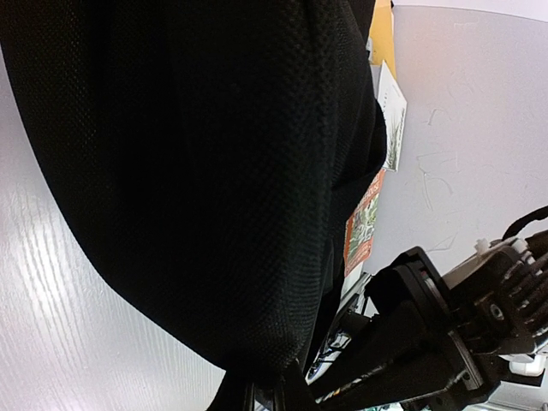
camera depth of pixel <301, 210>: 63 mm
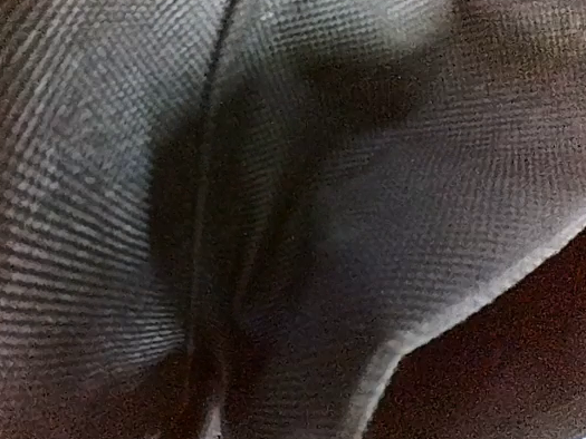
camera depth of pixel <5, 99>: 38 mm
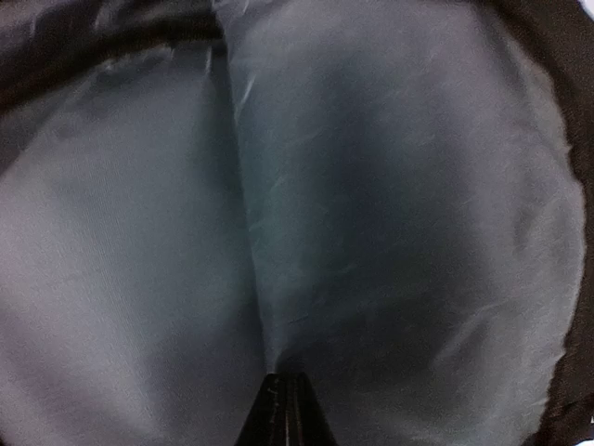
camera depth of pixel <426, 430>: 96 mm
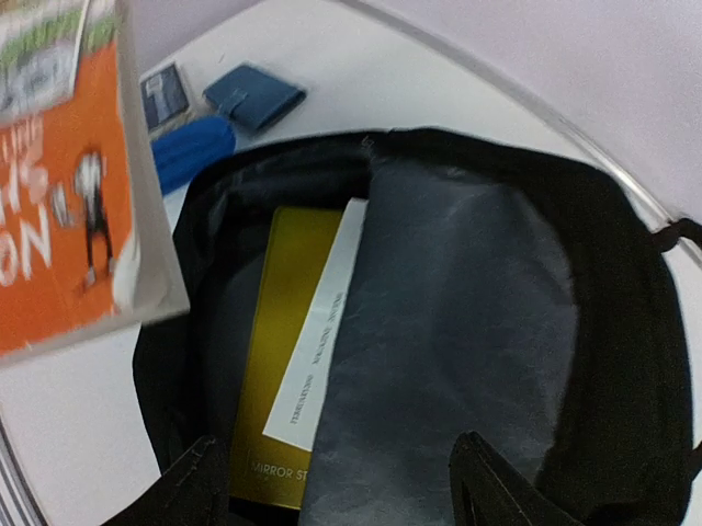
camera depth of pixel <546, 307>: 196 mm
